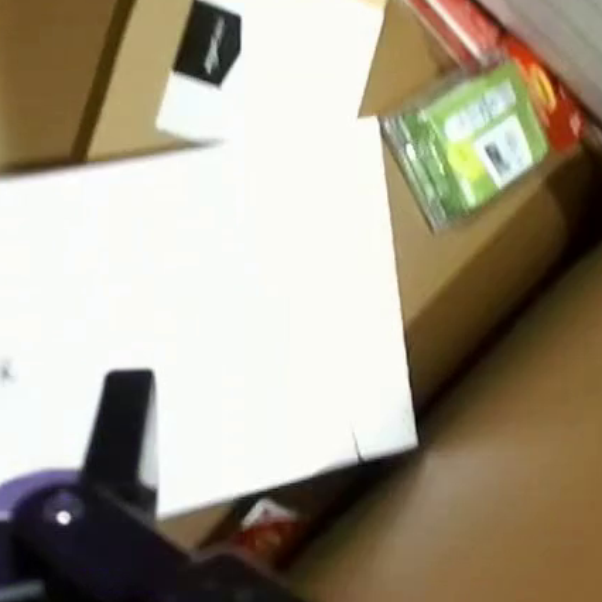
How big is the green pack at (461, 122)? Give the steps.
Actual size ~ 9.2 cm
Edge pixels: (440, 81), (498, 194)
Size in the image = sqrt((498 - 440)**2 + (194 - 81)**2) = 127 px
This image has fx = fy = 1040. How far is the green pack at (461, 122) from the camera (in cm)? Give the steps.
Depth = focal length * actual size / size in the image = 1040 * 9.2 / 127 = 75.3 cm
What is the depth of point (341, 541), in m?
0.701
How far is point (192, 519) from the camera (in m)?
0.707
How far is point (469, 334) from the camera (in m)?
0.769
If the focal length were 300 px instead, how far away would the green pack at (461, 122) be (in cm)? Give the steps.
Depth = focal length * actual size / size in the image = 300 * 9.2 / 127 = 21.7 cm
